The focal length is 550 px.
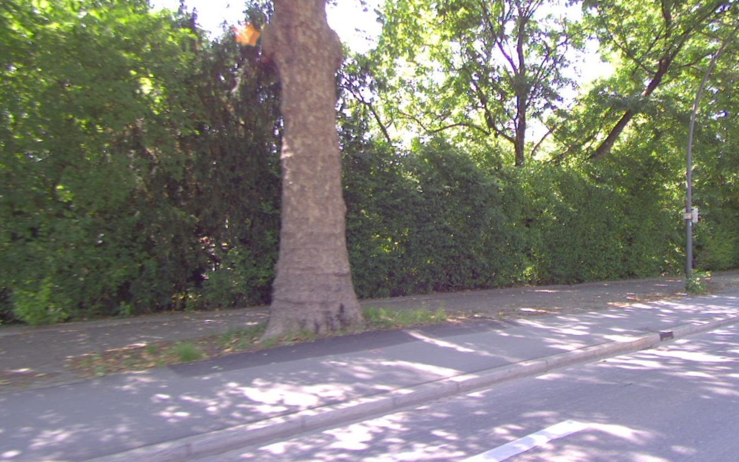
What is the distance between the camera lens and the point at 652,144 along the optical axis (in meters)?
18.0

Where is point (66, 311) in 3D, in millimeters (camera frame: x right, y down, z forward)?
(-4868, 1251, 9209)

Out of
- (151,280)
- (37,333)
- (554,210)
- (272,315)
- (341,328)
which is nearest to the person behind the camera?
(272,315)

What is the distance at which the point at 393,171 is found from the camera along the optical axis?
43.3ft

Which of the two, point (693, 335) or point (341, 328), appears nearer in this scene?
point (341, 328)

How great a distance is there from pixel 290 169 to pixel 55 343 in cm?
386

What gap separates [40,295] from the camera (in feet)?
28.7

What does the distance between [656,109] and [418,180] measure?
27.1ft

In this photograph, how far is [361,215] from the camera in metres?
12.2

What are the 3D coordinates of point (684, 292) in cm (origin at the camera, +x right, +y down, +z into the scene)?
(883, 166, 1481)

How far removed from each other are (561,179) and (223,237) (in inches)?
436

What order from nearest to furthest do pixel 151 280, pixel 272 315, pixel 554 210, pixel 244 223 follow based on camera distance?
1. pixel 272 315
2. pixel 151 280
3. pixel 244 223
4. pixel 554 210

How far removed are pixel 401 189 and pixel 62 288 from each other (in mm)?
7069

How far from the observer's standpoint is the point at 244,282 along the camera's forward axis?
1085 centimetres

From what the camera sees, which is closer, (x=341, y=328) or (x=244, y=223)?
(x=341, y=328)

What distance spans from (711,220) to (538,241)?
13.6m

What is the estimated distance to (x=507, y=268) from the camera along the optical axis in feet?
52.0

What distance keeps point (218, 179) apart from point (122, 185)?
168 cm

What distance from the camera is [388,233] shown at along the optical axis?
1275 cm

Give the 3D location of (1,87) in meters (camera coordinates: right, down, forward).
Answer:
(-5.33, -2.01, 8.44)

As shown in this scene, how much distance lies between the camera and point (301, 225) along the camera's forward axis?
773 cm

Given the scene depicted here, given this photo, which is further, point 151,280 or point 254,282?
point 254,282

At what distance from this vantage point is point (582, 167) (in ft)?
56.3
